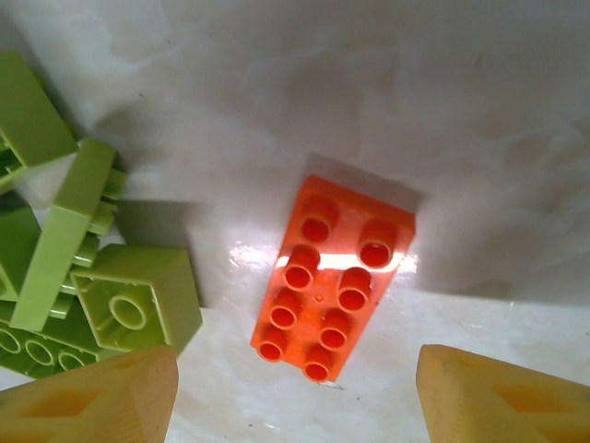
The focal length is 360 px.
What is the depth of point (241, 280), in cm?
12.5
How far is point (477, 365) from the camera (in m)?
0.077
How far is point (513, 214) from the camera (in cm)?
9.1
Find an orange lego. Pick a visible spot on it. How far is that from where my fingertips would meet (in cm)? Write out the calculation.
Where the fingertips would meet: pixel (297, 362), depth ~ 9.3 cm
Orange lego: pixel (347, 240), depth ~ 9.6 cm
Forward = object depth - fingertip depth = 9.6 - 9.3 = 0.3 cm
Right of the fingertips ~ 1.3 cm
Down from the fingertips ~ -3.1 cm
Total distance = sqrt(forward**2 + right**2 + down**2) = sqrt(0.3**2 + 1.3**2 + (-3.1)**2) = 3.4 cm
